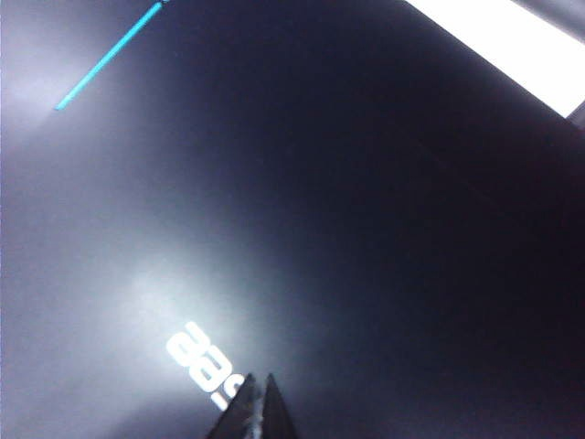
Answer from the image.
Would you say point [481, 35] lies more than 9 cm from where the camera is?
Yes.
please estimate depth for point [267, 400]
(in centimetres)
8.4 cm.
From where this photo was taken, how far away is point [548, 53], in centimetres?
18.1 cm.
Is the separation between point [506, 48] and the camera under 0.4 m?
Yes.
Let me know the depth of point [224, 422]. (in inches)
3.1 in.
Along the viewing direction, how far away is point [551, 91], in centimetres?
18.1 cm.
